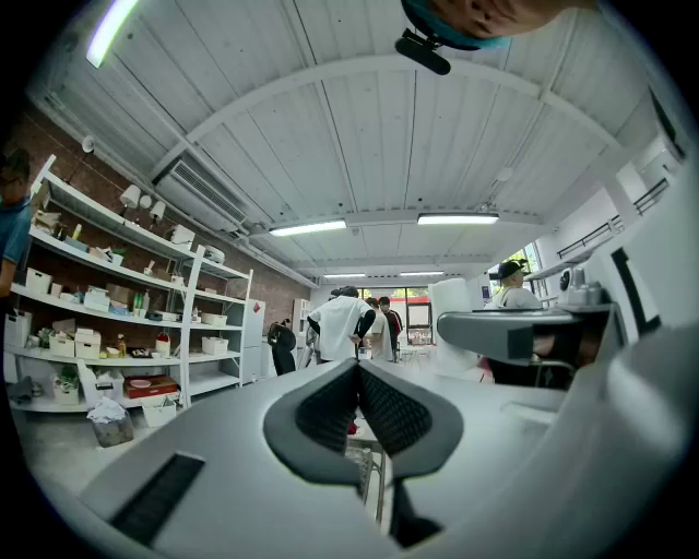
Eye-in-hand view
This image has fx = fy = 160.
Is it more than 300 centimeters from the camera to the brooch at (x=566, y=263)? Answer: I'd need a view that shows the brooch, and this one doesn't.
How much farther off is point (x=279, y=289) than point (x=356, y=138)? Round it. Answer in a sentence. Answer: The depth gap between point (x=356, y=138) and the farther point (x=279, y=289) is 292 centimeters.
